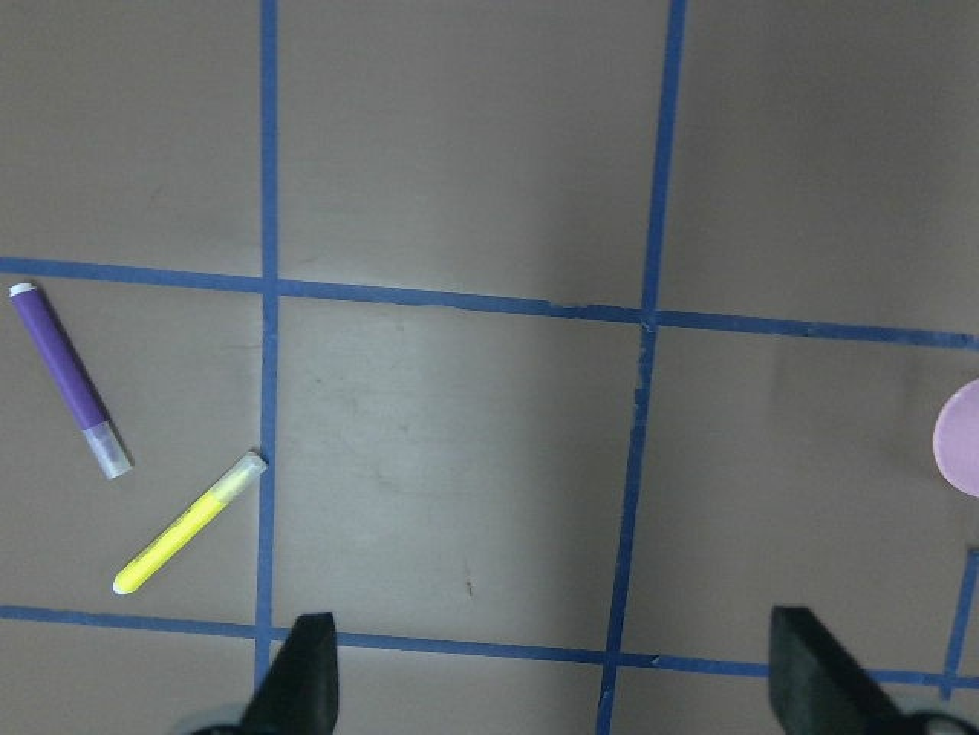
The sideways correction needed to align the end effector with the purple pen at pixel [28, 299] is 30 centimeters to the left.
Relative to the camera, the purple pen sits at a depth of 44 centimeters.
According to the wrist camera, the purple pen sits relative to the claw's center line at 7 centimeters up.
